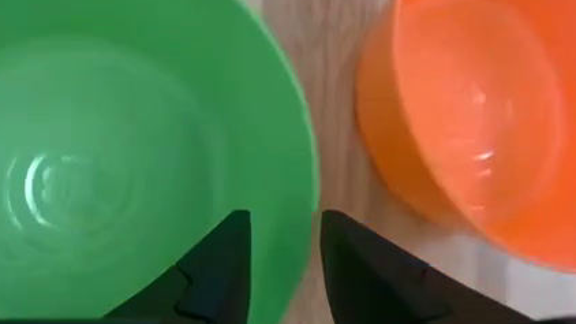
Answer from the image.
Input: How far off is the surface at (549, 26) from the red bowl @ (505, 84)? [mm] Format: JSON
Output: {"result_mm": 26}
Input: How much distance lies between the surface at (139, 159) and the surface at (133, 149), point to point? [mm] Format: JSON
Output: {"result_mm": 4}
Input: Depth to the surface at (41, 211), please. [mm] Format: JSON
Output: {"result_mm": 129}
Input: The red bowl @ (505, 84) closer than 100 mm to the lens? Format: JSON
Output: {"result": false}
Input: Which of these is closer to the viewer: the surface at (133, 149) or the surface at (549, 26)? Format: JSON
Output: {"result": "surface at (133, 149)"}
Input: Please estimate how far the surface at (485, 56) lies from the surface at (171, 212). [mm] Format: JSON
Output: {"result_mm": 141}
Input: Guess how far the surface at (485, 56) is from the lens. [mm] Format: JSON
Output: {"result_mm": 188}
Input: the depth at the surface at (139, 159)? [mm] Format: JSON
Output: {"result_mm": 139}
